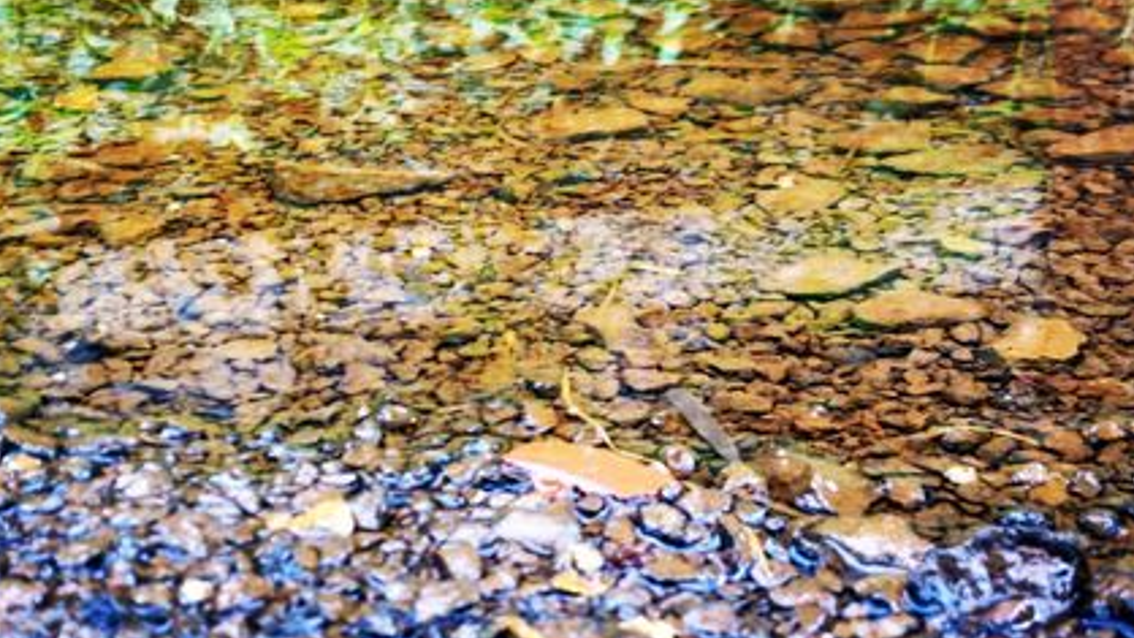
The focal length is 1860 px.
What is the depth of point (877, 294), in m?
1.18
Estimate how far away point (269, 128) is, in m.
1.44
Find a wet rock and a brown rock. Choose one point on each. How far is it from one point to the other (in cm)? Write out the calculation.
Wet rock: pixel (1002, 579), depth ~ 92.1 cm
Brown rock: pixel (348, 183), depth ~ 134.2 cm
Difference across the image ~ 43.7 cm
Depth difference = 134.2 - 92.1 = 42.1 cm
Distance = sqrt(difference across the image**2 + depth difference**2) = sqrt(43.7**2 + 42.1**2) = 60.7 cm
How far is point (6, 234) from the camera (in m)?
1.26
